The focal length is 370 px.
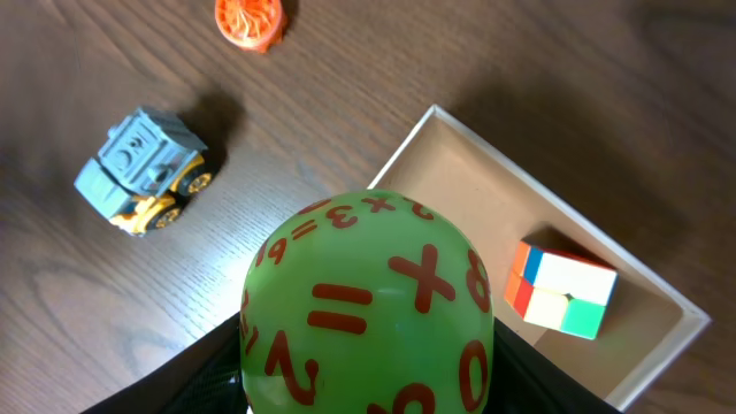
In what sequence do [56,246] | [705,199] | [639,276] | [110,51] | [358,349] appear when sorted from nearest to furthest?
[358,349]
[639,276]
[705,199]
[110,51]
[56,246]

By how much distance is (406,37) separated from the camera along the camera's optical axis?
296 mm

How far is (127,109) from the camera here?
32.6 cm

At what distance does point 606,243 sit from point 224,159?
286mm

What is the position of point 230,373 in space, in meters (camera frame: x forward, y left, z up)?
(0.087, 0.031, -0.039)

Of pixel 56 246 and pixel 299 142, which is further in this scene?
pixel 56 246

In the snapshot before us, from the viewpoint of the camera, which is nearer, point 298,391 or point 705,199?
point 298,391

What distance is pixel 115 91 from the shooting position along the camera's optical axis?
32.6cm

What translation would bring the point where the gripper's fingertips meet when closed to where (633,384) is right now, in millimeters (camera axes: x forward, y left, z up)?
(110, -149, -64)

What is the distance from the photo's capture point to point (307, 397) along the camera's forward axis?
66mm

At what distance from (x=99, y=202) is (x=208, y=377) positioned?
24.7 centimetres

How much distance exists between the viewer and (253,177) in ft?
1.049

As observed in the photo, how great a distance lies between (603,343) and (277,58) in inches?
12.56

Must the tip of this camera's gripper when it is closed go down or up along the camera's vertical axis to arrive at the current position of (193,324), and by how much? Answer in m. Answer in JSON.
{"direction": "down", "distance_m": 0.074}

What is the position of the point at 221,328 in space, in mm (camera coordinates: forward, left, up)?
(86, 33, -28)

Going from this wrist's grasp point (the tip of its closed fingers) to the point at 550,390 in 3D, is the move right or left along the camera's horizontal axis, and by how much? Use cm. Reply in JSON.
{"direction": "right", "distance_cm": 3.3}

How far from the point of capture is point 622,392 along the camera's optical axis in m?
0.207

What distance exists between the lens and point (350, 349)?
0.215 ft

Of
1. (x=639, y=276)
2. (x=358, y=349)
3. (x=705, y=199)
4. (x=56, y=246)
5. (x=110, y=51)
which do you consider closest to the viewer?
(x=358, y=349)

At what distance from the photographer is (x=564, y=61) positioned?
0.937 feet

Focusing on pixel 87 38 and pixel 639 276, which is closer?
pixel 639 276

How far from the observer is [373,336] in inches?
2.60

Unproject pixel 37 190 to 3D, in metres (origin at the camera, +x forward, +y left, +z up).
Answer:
(0.342, 0.303, 0.014)

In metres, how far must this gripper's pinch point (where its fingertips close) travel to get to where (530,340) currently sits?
0.264

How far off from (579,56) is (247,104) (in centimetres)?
26.7

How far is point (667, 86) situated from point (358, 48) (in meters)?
0.238

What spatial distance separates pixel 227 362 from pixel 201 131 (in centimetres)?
28.0
